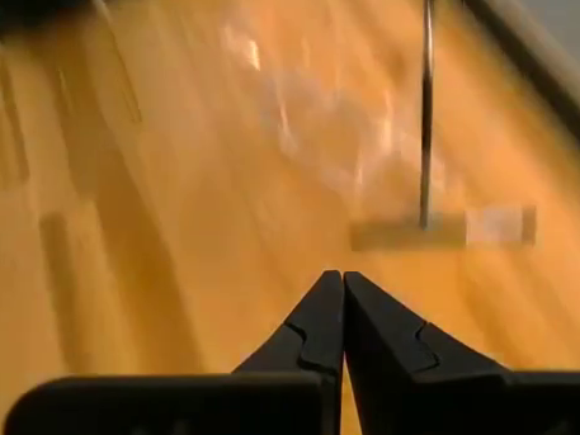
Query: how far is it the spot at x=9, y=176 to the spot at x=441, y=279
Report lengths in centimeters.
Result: 34.6 cm
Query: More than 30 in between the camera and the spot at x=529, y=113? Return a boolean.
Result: false
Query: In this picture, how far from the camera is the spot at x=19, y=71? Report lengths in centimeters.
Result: 38.6 cm
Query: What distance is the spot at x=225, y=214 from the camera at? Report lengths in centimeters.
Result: 31.2 cm
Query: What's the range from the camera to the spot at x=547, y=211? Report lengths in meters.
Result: 0.289 m
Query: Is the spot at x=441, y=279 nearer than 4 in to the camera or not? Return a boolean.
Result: false
